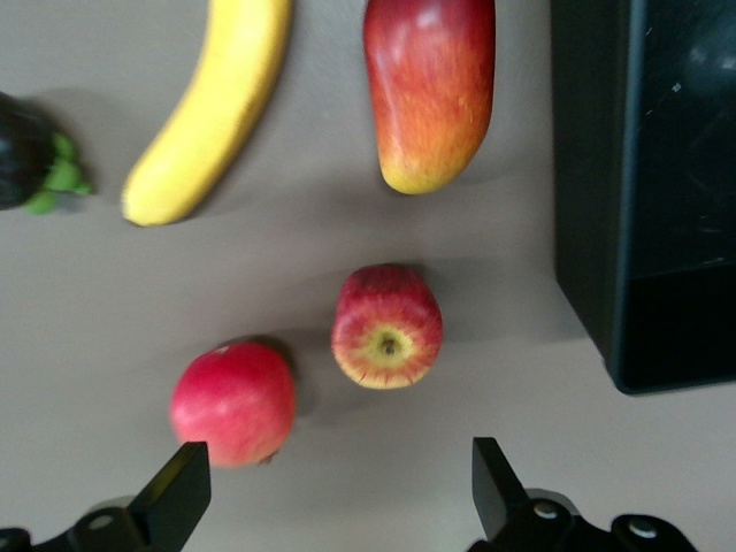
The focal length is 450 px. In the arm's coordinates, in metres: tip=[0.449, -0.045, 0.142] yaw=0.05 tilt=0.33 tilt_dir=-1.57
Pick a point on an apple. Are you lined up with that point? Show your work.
Apple: pixel (388, 326)
Going straight down, the gripper lands at: (354, 328)
Gap right in the image ≈ 0.019 m
Gap up in the image ≈ 0.000 m
Image right, in the arm's axes = (cos(yaw), sin(yaw)) = (cos(0.05), sin(0.05)) = (0.999, 0.050)
Image up, in the arm's axes = (-sin(yaw), cos(yaw)) = (-0.050, 0.999)
Move = gap right * image right + gap up * image up = 0.019 * (0.999, 0.050) + 0.000 * (-0.050, 0.999) = (0.019, 0.001) m
Goal = tip + move = (0.449, -0.045) + (0.019, 0.001) = (0.468, -0.044) m
Length of the move = sqrt(0.019^2 + 0.001^2) = 0.019 m
Lined up (within 0.02 m)? 0.019 < 0.02, so yes
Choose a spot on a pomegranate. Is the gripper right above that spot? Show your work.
Pomegranate: pixel (235, 401)
Going straight down, the gripper lands at: (354, 328)
Gap right in the image ≈ -0.074 m
Gap up in the image ≈ -0.049 m
Image right, in the arm's axes = (cos(yaw), sin(yaw)) = (cos(0.05), sin(0.05)) = (0.999, 0.050)
Image up, in the arm's axes = (-sin(yaw), cos(yaw)) = (-0.050, 0.999)
Move = gap right * image right + gap up * image up = -0.074 * (0.999, 0.050) + (-0.049) * (-0.050, 0.999) = (-0.071, -0.053) m
Goal = tip + move = (0.449, -0.045) + (-0.071, -0.053) = (0.378, -0.098) m
Length of the move = sqrt((-0.071)^2 + (-0.053)^2) = 0.089 m
Lined up (within 0.02 m)? 0.089 >= 0.02, so no
